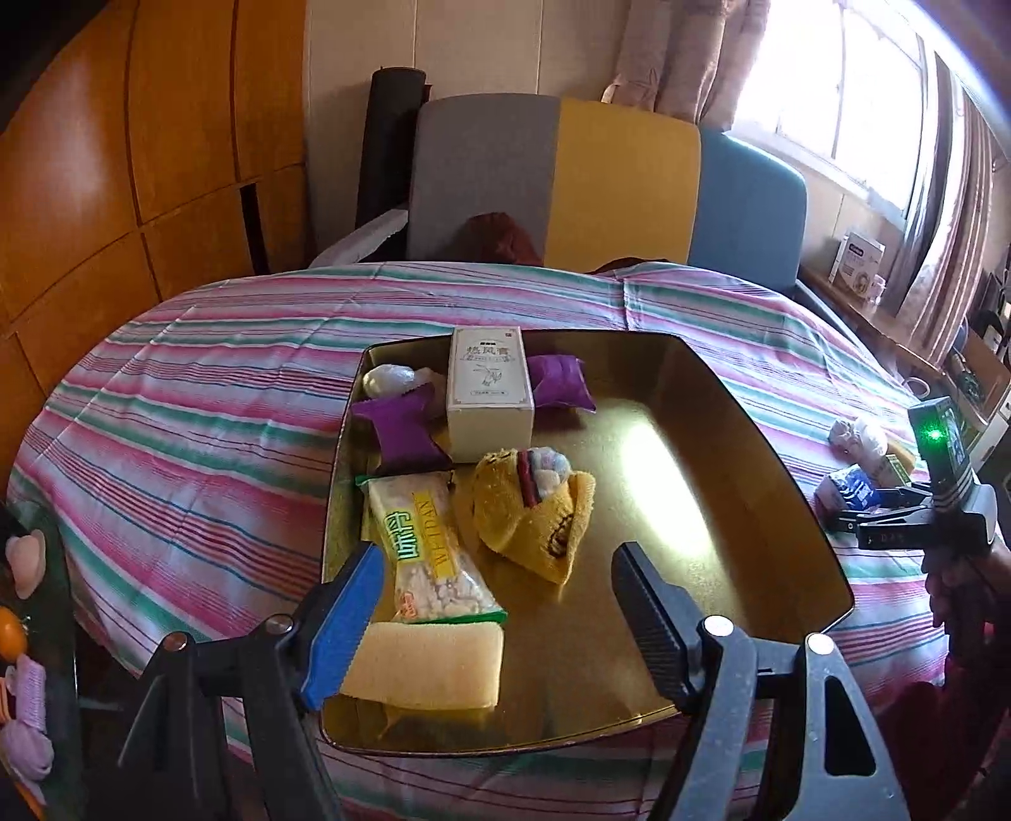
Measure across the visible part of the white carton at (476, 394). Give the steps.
Real span ≈ 5.4 cm
Opposite edges: (446, 394), (532, 394)
Apparent span = 532 - 446 = 86 px
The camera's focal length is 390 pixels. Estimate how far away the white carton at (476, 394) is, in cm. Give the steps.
Distance = focal length * real span / apparent span = 390 * 5.4 / 86 = 24.5 cm
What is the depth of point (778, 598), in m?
0.196
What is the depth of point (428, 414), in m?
0.252
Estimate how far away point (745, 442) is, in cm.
24.8
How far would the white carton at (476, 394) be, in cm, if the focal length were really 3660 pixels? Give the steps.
Distance = focal length * real span / apparent span = 3660 * 5.4 / 86 = 229.8 cm
